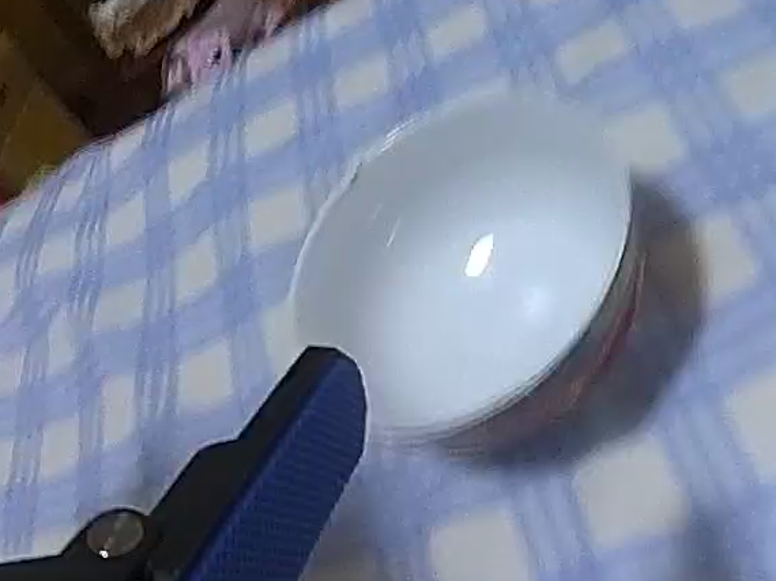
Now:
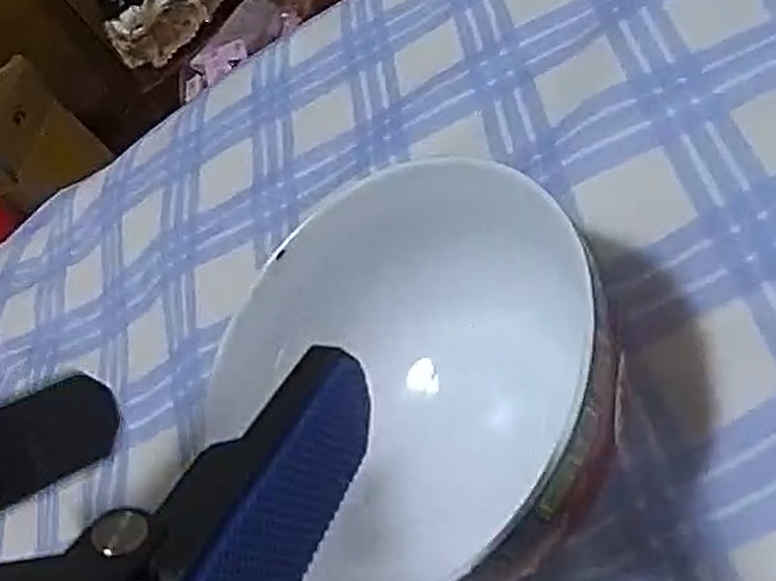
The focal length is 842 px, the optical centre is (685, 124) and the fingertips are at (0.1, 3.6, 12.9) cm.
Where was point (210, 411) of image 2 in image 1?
[260, 328]
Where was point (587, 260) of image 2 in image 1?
[620, 192]
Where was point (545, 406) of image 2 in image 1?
[575, 294]
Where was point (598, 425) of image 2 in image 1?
[618, 317]
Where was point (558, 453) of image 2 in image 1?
[582, 331]
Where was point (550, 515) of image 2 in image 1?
[571, 374]
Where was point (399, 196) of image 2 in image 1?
[462, 124]
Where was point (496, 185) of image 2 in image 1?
[538, 120]
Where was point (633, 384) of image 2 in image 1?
[643, 279]
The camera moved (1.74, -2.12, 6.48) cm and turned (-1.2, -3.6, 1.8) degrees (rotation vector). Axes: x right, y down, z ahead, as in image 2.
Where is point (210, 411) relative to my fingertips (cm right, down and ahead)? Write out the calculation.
In image 1: (260, 328)
Lens distortion: too large to triangulate
Depth by eye ≈ 17.8 cm
Right of the camera ≈ -11.9 cm
Down from the camera ≈ 7.2 cm
From the fingertips = (right, down, depth) - fingertips = (-11.9, 7.2, 17.8) - (0.1, 3.6, 12.9) = (-12.0, 3.6, 4.9) cm
Between the fingers? no
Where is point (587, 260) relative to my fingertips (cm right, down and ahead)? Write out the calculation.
In image 1: (620, 192)
Lens distortion: small
With the camera's turn undone = (620, 192) rotated by (1.2, 3.6, -1.8) degrees = (675, 175)
Parallax in x = 675 - 587 = 88 px
Pixels from centre = 675 - 685 = -10 px
Depth = (focal length × move right - pixels from centre × move ahead) / parallax = (842 × 1.74 - (-10) × 6.48) / 88 = (1465.08 - (-64.8)) / 88 = 1529.88 / 88 = 17.4 cm
Right of the camera = (x - centre x) × depth / focal length = (587 - 685) × 17.4 / 842 = -2.0 cm
Down from the camera = (y - centre y) × depth / focal length = (260 - 124) × 17.4 / 842 = 2.8 cm
From the fingertips = (right, down, depth) - fingertips = (-2.0, 2.8, 17.4) - (0.1, 3.6, 12.9) = (-2.1, -0.8, 4.5) cm
Between the fingers? no
